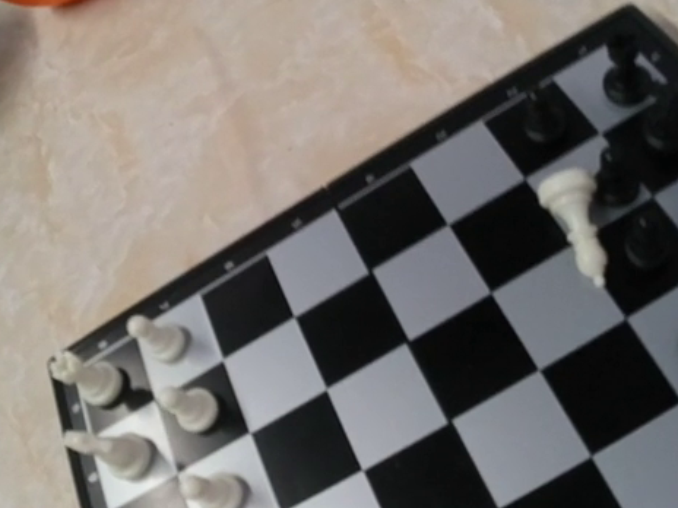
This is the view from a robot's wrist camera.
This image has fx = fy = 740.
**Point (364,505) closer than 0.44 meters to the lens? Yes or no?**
Yes

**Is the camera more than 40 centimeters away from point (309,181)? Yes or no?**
No

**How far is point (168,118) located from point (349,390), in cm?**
Somewhere around 18.7 centimeters.

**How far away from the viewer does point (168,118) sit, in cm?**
36.7 centimeters.

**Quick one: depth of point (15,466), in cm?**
Its depth is about 30.9 centimeters.

